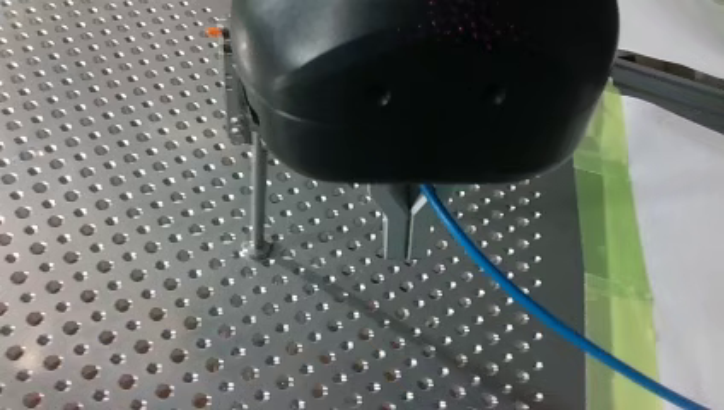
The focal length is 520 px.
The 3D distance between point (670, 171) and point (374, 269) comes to 28.5 centimetres.
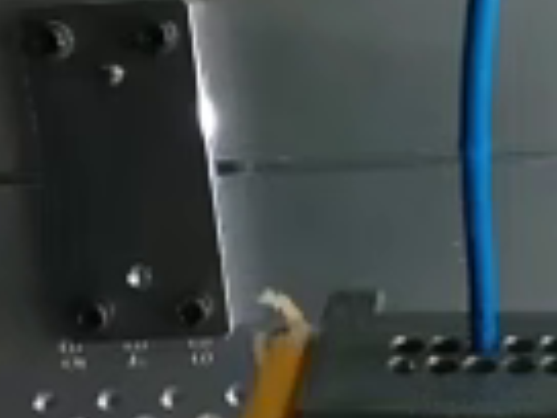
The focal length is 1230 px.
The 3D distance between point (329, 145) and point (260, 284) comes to 4.8 centimetres.
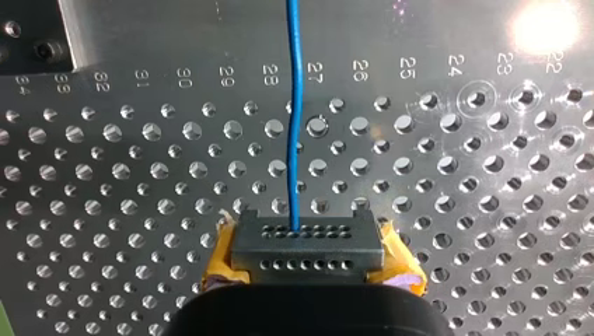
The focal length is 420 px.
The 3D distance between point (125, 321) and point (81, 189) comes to 8.5 centimetres.
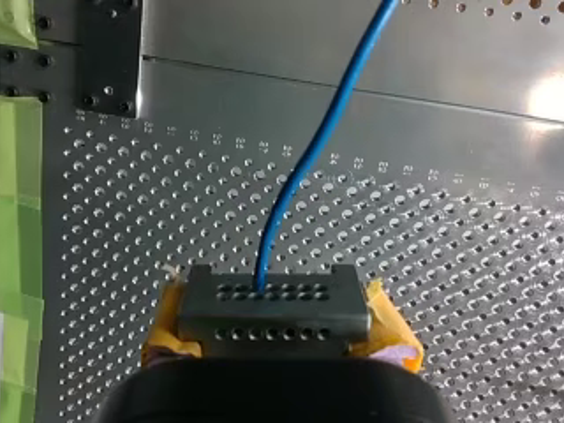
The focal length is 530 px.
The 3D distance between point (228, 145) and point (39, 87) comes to 16.8 centimetres.
